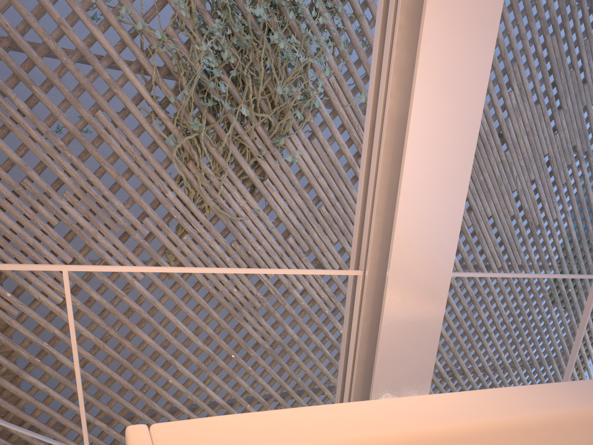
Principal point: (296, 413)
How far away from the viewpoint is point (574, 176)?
129 inches

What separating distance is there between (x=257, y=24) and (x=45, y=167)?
3.53 feet

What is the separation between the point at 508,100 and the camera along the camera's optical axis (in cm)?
276

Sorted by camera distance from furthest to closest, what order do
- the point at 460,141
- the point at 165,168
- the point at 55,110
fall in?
1. the point at 165,168
2. the point at 55,110
3. the point at 460,141

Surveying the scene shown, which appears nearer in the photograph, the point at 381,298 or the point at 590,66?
the point at 381,298

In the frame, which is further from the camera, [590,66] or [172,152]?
[590,66]

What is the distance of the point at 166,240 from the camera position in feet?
7.13

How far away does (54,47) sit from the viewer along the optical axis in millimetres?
1738

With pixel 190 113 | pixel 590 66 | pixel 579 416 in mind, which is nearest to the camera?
pixel 579 416

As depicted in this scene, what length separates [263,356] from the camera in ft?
8.91

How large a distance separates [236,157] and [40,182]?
839 mm

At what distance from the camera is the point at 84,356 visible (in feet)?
7.23

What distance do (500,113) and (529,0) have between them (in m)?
0.53

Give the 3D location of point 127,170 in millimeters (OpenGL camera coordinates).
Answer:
(-729, 1050, -2050)

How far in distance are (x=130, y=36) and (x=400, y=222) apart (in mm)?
1678

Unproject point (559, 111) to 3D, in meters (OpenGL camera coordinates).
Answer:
(1.65, 1.90, -2.99)

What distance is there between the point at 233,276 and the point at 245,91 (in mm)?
783

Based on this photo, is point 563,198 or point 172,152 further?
point 563,198

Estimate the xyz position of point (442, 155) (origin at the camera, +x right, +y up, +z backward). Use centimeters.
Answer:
(26, 46, -86)

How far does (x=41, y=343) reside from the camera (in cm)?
209

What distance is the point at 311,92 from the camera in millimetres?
2032

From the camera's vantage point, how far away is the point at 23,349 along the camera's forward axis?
2.07 meters

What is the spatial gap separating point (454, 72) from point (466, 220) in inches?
93.8
